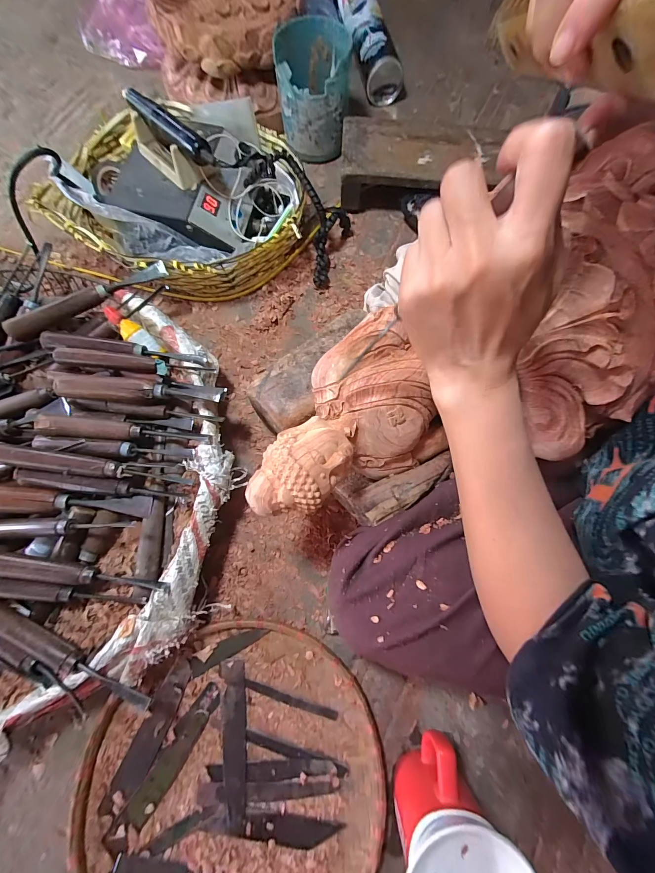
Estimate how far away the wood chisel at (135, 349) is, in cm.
37.9
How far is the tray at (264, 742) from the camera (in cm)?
33.7
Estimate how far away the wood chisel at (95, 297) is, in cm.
39.3
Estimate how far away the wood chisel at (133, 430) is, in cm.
35.6
